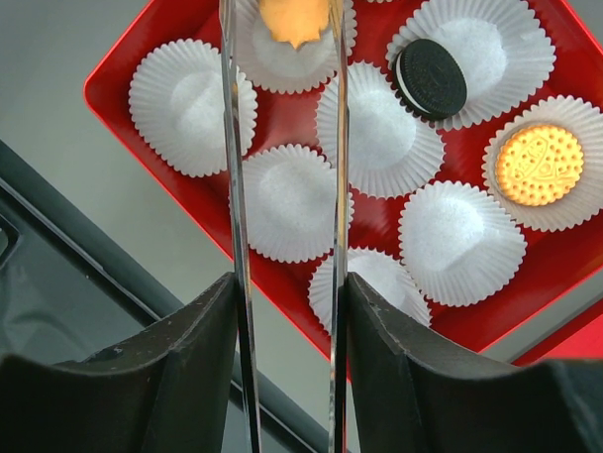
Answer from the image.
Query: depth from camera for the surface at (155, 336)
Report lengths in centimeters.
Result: 8.5
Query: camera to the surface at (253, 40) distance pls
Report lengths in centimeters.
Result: 23.1
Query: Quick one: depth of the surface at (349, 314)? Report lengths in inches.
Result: 5.1
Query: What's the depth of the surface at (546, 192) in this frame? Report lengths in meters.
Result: 0.231
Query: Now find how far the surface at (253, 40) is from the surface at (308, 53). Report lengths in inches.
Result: 1.4
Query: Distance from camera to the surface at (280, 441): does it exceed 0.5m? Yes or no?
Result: no
